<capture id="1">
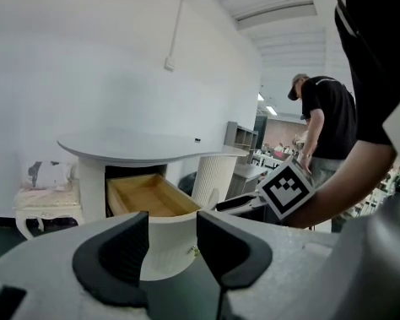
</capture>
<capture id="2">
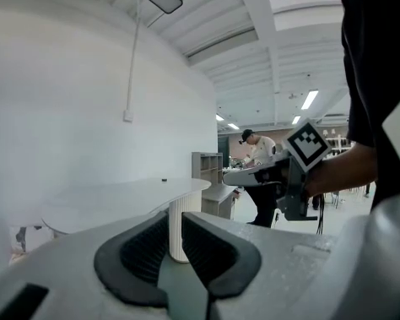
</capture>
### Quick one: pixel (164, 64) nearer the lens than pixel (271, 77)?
yes

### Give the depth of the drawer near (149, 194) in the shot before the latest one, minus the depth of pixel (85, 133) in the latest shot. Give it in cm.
-16.3 cm

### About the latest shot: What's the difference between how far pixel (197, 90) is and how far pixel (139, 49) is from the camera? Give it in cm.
106.1 cm

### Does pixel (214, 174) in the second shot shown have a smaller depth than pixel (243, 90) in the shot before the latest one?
no

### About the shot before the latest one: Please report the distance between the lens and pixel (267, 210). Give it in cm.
19.6 cm

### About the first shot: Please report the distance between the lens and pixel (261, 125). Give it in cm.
257.4 cm

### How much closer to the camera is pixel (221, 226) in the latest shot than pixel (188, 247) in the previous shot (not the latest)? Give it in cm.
16.9 cm

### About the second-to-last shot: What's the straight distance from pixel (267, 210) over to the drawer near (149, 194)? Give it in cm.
44.5 cm

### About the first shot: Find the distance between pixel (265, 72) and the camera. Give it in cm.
283.0 cm

